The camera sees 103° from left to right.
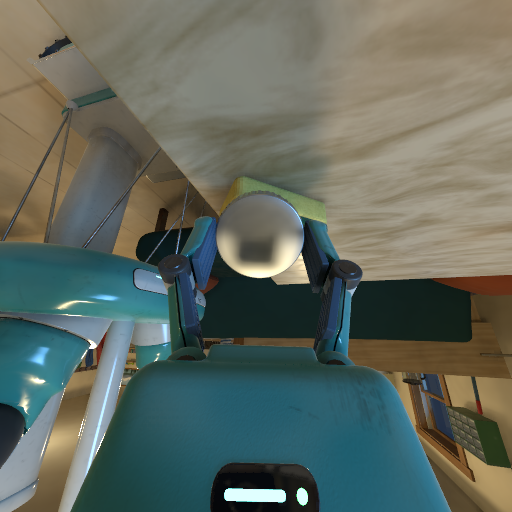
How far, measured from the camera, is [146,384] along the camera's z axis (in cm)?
4.8

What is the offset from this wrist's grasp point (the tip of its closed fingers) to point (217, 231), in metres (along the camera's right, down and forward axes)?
(-0.028, -0.007, 0.000)

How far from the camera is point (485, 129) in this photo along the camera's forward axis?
0.127 metres

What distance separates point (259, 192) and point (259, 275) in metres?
0.059

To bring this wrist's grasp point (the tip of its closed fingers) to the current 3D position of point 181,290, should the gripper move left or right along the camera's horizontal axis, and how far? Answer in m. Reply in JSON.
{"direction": "left", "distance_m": 0.035}

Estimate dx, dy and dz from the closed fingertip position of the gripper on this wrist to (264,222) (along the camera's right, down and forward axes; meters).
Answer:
(0.003, -0.013, -0.004)

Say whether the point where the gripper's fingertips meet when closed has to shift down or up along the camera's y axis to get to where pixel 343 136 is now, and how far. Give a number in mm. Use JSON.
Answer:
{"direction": "up", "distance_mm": 70}

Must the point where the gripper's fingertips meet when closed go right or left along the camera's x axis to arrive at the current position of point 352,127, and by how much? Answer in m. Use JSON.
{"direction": "right", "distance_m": 0.059}

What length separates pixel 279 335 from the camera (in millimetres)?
1501

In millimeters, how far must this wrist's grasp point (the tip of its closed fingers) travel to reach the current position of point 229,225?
23

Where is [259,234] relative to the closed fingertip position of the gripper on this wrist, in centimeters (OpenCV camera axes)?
(0.0, -0.5, 0.0)

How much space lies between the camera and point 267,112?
0.396 ft

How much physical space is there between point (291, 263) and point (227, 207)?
59 mm

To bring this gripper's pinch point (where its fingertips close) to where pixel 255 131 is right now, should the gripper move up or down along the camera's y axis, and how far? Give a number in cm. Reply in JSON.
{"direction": "up", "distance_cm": 7.2}

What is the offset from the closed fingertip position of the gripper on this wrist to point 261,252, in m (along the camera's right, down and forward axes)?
(0.001, 0.007, 0.005)

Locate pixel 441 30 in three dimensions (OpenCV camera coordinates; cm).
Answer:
(8.0, -9.7, 8.7)

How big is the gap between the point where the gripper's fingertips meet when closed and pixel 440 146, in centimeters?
14.1

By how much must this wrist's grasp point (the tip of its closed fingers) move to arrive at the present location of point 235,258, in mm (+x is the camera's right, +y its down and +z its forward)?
(-17, 11, 8)

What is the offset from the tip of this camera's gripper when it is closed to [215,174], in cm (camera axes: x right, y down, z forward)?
(-3.6, -5.9, 3.3)

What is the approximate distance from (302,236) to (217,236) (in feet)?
0.188
